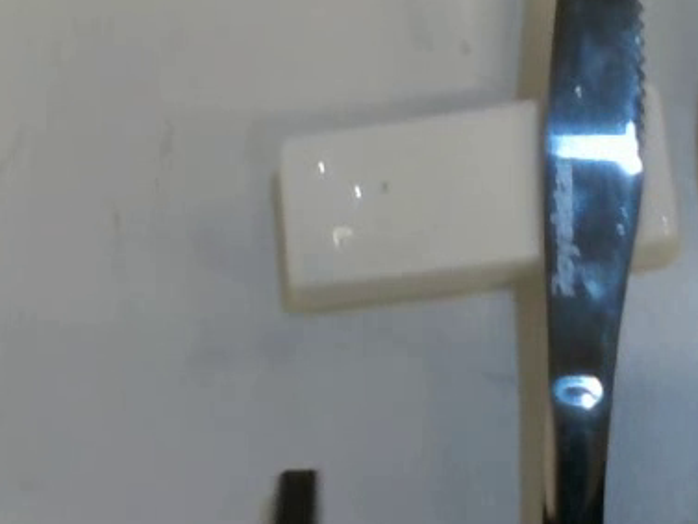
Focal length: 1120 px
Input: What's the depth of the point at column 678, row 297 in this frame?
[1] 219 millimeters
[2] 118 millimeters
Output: 1
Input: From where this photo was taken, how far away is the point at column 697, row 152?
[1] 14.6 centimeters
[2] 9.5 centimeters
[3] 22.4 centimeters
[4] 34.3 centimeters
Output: 3
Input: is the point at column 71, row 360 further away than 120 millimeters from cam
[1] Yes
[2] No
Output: 1
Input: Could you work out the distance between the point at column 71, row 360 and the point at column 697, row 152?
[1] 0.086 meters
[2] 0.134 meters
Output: 2
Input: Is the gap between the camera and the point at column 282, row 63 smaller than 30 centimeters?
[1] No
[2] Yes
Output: 2
